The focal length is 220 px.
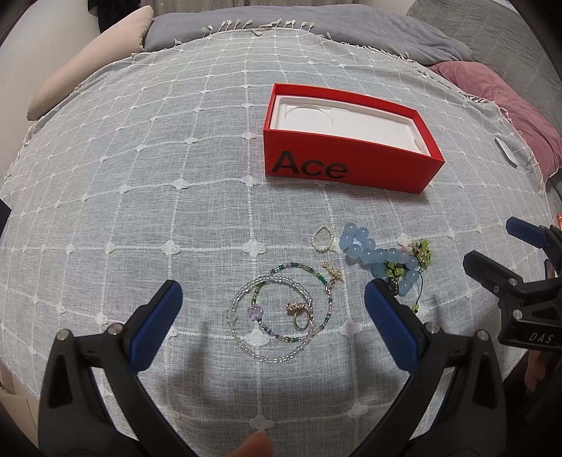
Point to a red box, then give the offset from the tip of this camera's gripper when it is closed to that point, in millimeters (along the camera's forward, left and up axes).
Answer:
(351, 165), offset (54, -73, 87)

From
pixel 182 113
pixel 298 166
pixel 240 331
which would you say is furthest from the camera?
pixel 182 113

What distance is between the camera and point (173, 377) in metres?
0.119

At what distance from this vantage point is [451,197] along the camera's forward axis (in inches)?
7.98

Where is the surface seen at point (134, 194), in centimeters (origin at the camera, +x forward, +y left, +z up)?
(19.9, 14.9, 3.0)

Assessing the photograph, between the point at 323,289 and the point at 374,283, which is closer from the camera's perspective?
the point at 374,283

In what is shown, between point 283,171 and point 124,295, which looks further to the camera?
point 283,171

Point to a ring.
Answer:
(301, 320)

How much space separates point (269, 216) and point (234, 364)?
12.4 centimetres

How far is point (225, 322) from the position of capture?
14.5 centimetres

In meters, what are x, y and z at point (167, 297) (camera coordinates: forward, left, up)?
(0.094, 0.052, -0.038)

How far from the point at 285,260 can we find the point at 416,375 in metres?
0.130

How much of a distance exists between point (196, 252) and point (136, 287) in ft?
0.209

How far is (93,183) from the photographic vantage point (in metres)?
0.209

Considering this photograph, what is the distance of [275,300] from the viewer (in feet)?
0.501

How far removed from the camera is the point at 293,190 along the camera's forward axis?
0.203 m

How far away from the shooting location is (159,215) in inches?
7.32

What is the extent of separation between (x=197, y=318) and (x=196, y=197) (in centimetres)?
11.3

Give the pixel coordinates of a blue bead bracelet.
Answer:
(379, 256)

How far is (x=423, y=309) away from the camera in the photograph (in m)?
0.143
